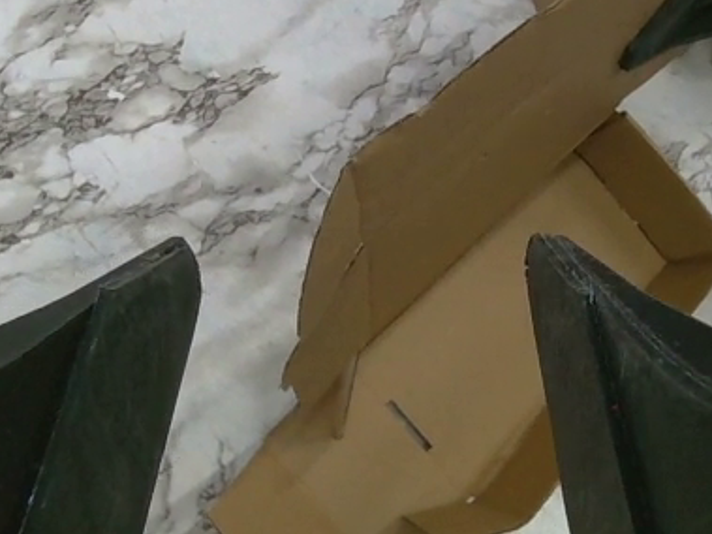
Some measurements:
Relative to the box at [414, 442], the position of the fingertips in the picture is higher.
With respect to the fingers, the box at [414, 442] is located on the right.
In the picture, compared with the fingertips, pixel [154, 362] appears lower.
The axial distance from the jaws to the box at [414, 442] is 42 millimetres.
